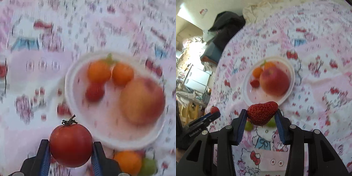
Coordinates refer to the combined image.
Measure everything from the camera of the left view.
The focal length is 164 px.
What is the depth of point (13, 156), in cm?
19.9
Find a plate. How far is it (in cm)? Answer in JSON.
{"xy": [74, 99], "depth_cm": 26.4}
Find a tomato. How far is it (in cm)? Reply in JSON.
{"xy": [70, 145], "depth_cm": 10.7}
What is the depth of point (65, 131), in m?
0.111
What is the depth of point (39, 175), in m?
0.081
